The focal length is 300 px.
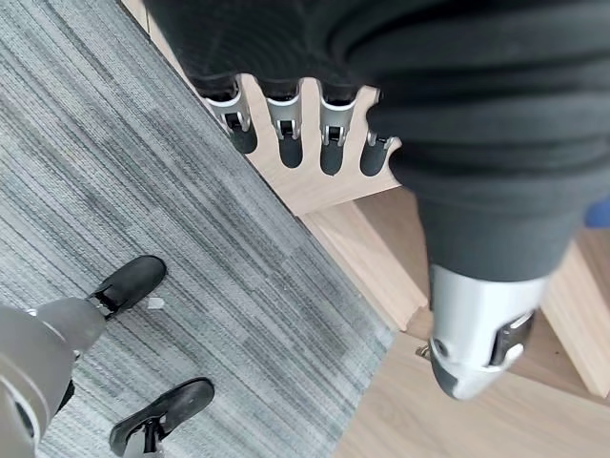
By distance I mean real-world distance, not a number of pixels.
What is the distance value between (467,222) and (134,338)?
0.67 m

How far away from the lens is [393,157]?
0.251 feet

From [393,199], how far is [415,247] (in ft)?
0.46

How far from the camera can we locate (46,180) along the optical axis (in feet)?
1.76

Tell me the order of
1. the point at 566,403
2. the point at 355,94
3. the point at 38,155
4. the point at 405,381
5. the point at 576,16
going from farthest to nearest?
the point at 405,381 > the point at 38,155 > the point at 566,403 > the point at 355,94 > the point at 576,16

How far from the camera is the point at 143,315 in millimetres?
594

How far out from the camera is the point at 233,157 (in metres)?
0.66

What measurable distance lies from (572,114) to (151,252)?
66.1 centimetres

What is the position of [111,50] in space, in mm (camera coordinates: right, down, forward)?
(-384, -369, 573)

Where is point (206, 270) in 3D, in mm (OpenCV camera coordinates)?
(-226, 56, 639)

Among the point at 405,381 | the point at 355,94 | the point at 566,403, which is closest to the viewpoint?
the point at 355,94

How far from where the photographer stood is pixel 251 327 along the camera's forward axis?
2.214 ft

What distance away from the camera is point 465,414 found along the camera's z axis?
1.757 feet

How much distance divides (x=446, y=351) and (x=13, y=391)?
277 millimetres

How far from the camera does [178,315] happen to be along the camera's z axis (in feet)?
2.03

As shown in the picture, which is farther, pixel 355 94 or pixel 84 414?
pixel 84 414

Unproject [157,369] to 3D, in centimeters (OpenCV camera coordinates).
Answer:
(-31.0, 25.2, 60.1)

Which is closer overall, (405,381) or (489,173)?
(489,173)

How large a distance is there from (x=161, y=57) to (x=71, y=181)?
0.30m

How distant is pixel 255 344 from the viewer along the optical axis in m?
0.68

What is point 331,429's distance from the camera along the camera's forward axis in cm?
75.2

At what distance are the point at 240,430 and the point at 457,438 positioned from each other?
1.443 feet
